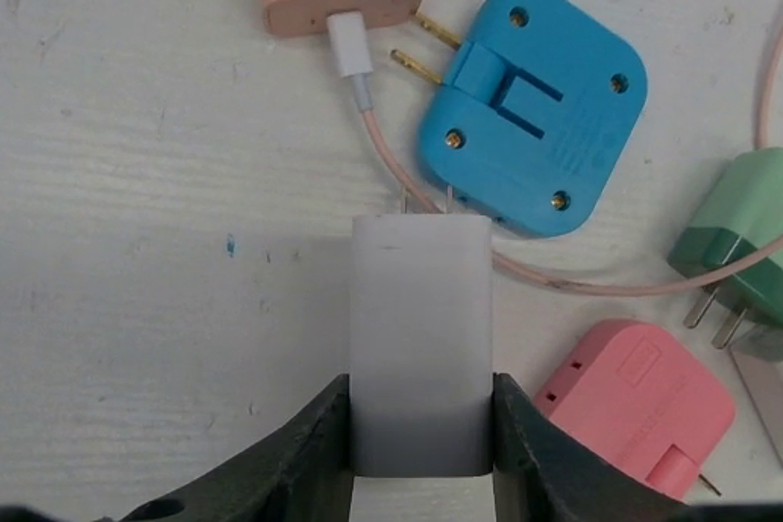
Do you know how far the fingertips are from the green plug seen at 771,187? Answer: The straight-line distance between the gripper tips and the green plug seen at 771,187 is 0.119m.
